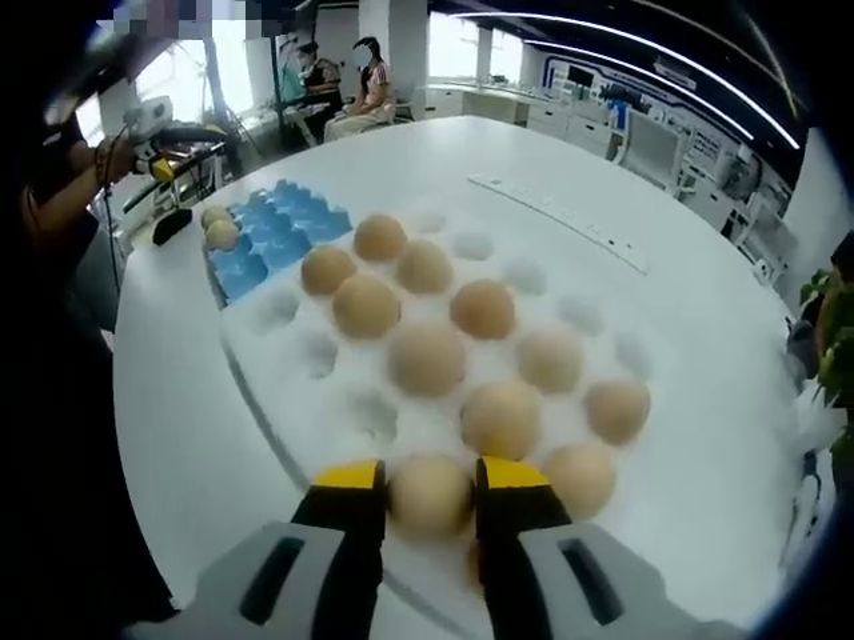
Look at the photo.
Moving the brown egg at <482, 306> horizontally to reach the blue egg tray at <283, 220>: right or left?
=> left
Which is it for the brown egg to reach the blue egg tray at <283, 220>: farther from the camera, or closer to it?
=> farther
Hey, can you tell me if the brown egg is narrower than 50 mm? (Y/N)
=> Y
